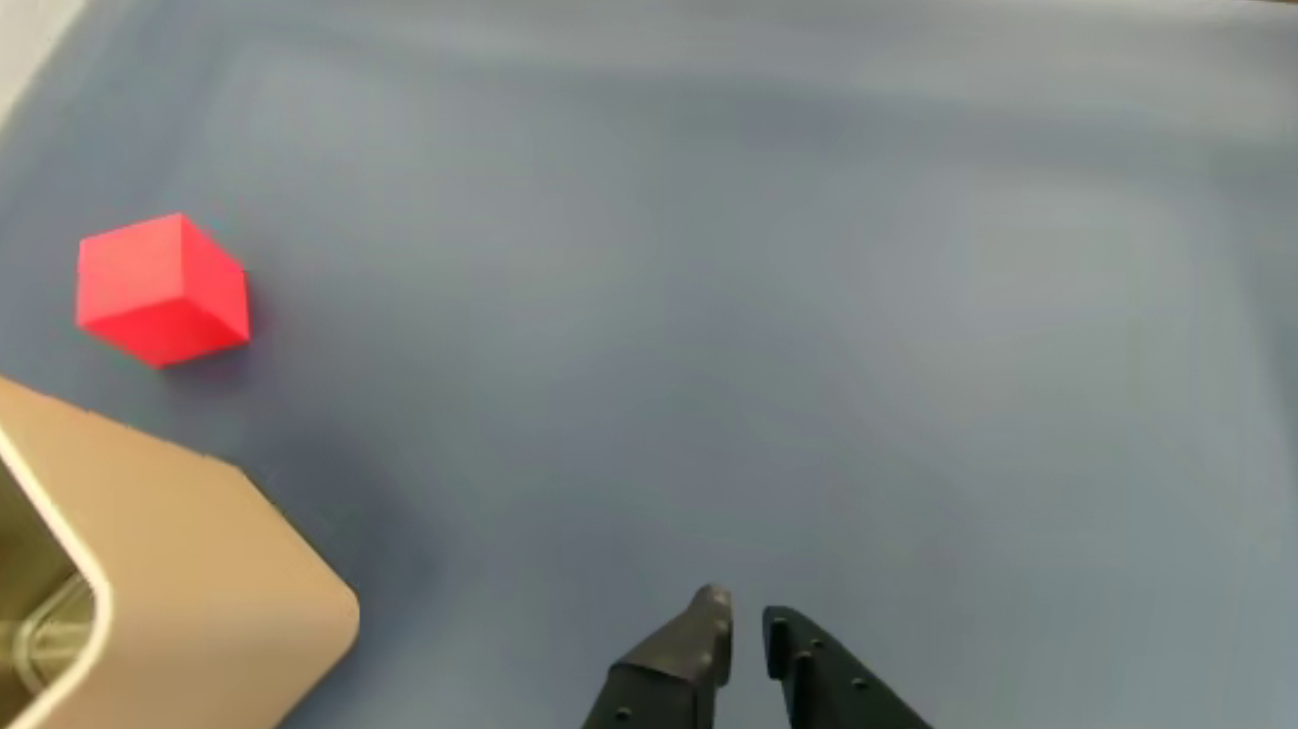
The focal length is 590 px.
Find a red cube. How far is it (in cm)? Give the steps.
Pixel: (162, 293)
Edge pixels: (141, 222), (177, 360)
Apparent size = √((177 − 141)² + (360 − 222)²) = 143 px
True size ≈ 4.8 cm
Distance from the camera = focal length × true size ÷ apparent size = 590 × 4.8 ÷ 143 = 19.8 cm
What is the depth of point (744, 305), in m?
0.225
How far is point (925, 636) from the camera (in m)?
0.189
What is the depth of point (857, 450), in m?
0.208
